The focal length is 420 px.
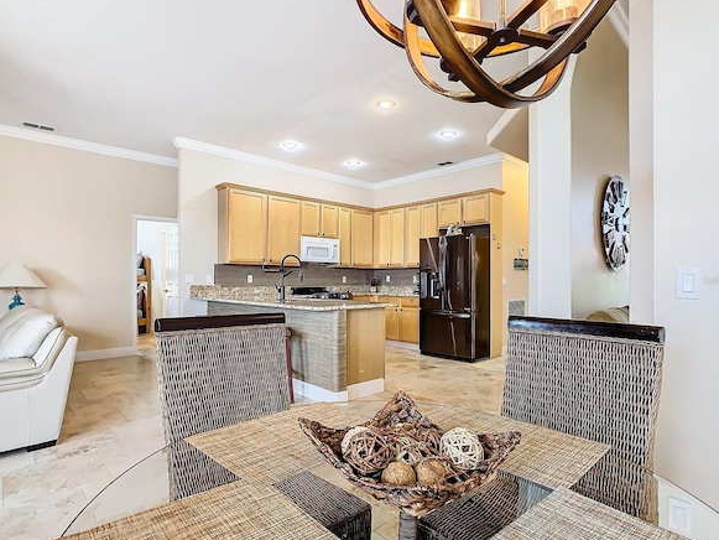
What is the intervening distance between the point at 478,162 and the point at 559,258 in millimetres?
3889

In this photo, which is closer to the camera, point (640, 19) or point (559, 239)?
point (640, 19)

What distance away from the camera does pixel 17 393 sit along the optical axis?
101 inches

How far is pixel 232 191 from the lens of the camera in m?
5.19

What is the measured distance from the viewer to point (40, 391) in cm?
264

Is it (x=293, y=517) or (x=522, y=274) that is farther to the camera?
(x=522, y=274)

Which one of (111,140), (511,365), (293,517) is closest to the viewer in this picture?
(293,517)

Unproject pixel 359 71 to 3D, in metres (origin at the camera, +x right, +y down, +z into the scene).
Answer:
(0.00, -1.61, 3.43)

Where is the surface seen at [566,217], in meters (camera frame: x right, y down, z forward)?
(1.16, -0.29, 2.38)

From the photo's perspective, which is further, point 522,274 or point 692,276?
point 522,274

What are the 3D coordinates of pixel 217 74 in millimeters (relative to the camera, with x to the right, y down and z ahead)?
(-1180, -1613, 3491)

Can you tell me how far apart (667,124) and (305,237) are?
4.68 meters

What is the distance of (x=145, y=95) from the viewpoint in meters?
3.86

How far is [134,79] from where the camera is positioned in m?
3.56

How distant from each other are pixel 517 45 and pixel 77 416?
12.6ft

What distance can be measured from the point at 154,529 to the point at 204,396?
0.66 metres

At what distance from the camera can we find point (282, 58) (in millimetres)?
3253

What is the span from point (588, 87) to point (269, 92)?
2611 mm

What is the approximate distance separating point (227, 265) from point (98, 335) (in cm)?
185

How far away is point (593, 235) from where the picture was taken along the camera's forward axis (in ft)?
11.0

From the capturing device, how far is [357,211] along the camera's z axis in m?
6.78

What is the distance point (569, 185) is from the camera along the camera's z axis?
7.91ft

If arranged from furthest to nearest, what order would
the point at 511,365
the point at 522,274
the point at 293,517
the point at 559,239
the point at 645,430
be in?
the point at 522,274, the point at 559,239, the point at 511,365, the point at 645,430, the point at 293,517
